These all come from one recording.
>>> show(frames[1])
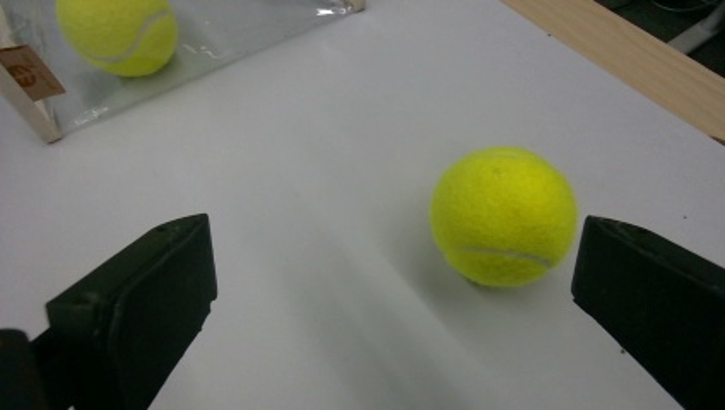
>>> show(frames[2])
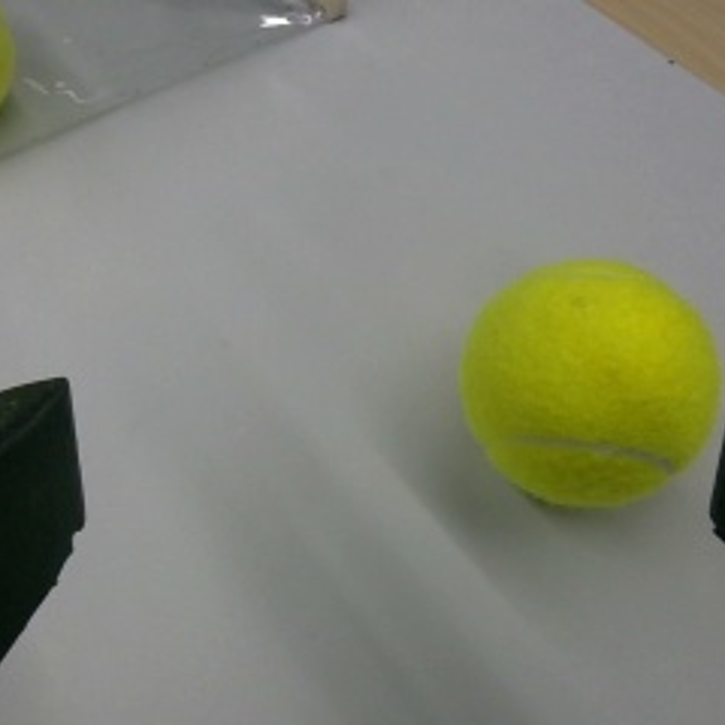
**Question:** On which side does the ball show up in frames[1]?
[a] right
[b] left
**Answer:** a

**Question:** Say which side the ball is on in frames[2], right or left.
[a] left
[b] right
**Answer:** b

